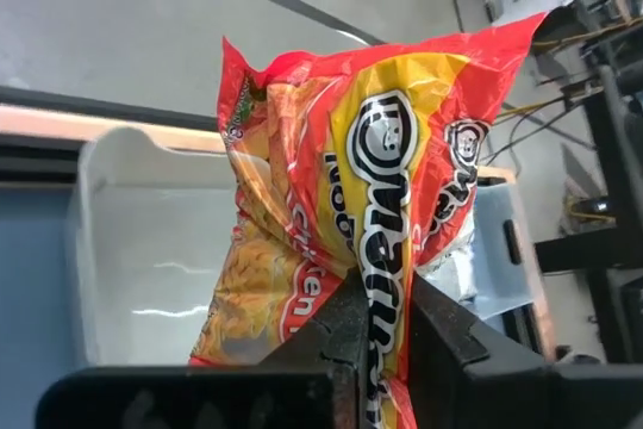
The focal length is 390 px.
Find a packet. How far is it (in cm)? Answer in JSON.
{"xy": [356, 215], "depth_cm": 8.5}
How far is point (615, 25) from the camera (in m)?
3.650
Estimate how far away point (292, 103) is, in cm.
10.7
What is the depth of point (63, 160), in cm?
19.8
